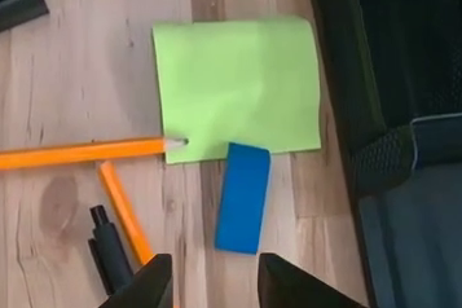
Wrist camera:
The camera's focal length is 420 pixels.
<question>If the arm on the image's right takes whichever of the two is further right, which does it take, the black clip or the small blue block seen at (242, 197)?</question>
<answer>The small blue block.</answer>
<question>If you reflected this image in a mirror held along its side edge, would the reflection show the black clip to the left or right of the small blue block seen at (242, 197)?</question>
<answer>Right.</answer>
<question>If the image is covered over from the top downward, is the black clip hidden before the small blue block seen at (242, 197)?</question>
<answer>Yes.</answer>
